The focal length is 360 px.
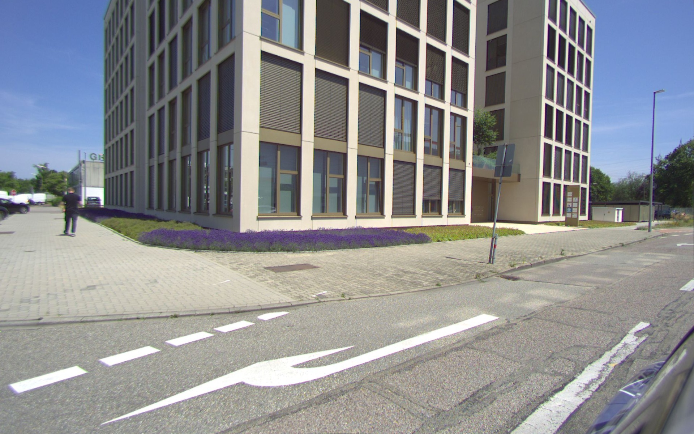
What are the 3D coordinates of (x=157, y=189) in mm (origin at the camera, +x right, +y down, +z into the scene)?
(-12631, -1542, 24573)

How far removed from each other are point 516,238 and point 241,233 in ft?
44.4

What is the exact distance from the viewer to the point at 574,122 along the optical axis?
124ft

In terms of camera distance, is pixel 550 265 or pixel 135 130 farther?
pixel 135 130

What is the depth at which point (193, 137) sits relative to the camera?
18.4 metres

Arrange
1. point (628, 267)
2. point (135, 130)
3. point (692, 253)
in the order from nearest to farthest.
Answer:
point (628, 267) < point (692, 253) < point (135, 130)

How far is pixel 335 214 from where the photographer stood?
17.5 meters

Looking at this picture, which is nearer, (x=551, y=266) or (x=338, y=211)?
(x=551, y=266)

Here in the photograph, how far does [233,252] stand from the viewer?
419 inches

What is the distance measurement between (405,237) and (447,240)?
10.5ft

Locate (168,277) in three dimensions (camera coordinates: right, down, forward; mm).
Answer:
(-3599, 1288, 7456)

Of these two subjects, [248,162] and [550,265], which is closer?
[550,265]

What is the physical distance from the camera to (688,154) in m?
72.2

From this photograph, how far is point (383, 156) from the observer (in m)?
19.3

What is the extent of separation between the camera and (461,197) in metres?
24.5

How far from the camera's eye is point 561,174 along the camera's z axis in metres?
36.0

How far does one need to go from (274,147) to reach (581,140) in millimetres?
38245

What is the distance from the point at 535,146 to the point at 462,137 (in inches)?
486

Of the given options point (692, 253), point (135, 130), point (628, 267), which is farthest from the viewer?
point (135, 130)

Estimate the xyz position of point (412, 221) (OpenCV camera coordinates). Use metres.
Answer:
(4.11, 0.47, 20.92)

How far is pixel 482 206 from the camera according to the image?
111ft

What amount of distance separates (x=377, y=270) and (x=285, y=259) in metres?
2.55

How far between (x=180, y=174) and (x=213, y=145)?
548 centimetres
